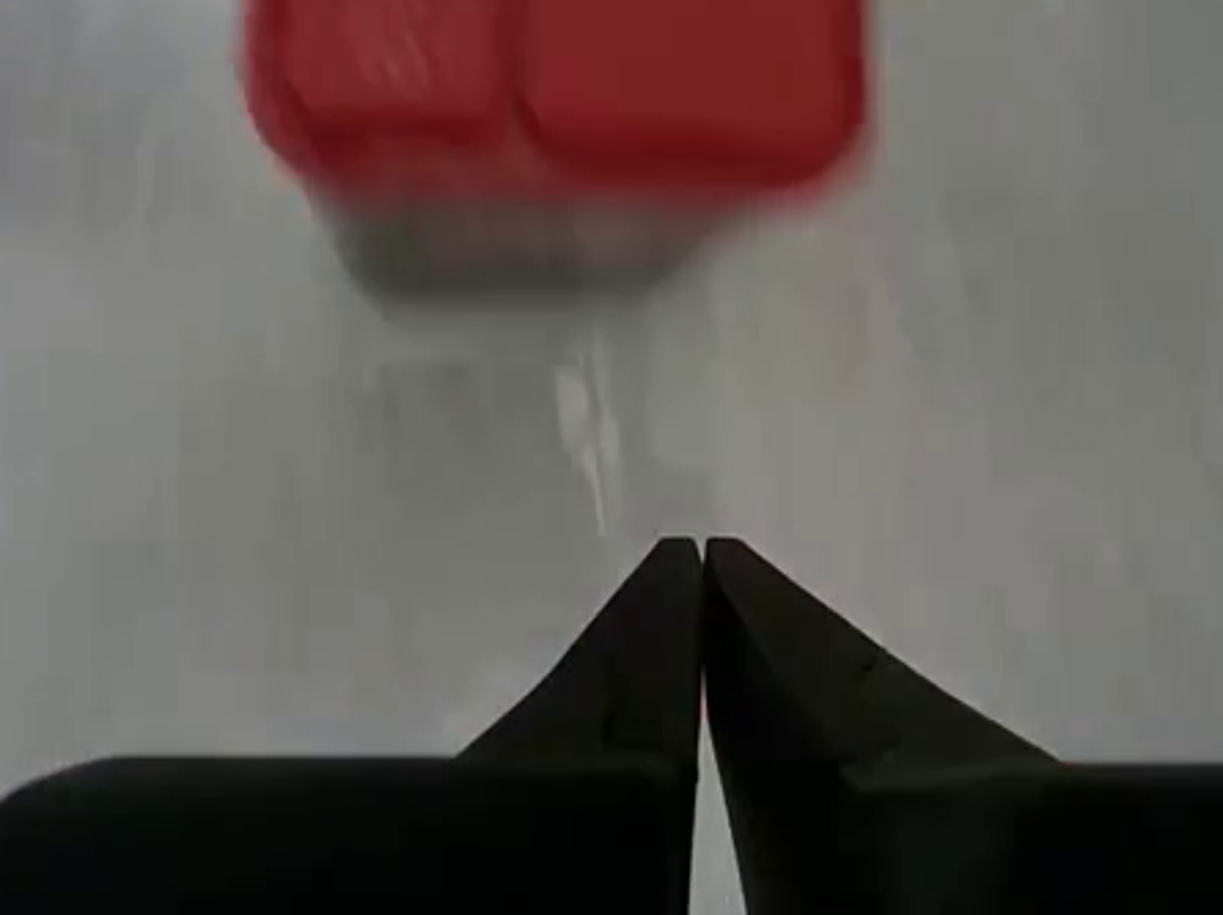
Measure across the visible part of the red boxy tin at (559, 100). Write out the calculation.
Real span ≈ 6.2 cm
Opposite edges: (248, 100), (864, 100)
Apparent span = 864 - 248 = 616 px
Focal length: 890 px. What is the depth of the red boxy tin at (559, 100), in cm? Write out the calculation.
Distance = focal length · real span / apparent span = 890 · 6.2 / 616 = 9.0 cm
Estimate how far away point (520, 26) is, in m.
0.087
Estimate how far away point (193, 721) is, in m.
0.161
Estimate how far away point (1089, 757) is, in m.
0.200
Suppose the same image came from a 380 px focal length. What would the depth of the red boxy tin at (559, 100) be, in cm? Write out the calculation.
Distance = focal length · real span / apparent span = 380 · 6.2 / 616 = 3.8 cm
